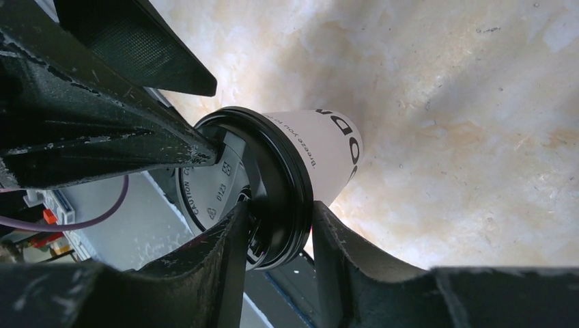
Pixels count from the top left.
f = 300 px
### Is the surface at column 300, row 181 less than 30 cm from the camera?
Yep.

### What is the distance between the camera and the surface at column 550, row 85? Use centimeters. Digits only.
15.8

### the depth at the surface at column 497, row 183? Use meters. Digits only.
0.186

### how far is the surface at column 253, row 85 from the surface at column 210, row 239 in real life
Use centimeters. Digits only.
20.5

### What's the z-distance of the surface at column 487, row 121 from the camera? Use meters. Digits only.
0.179

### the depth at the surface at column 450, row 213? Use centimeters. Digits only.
20.7

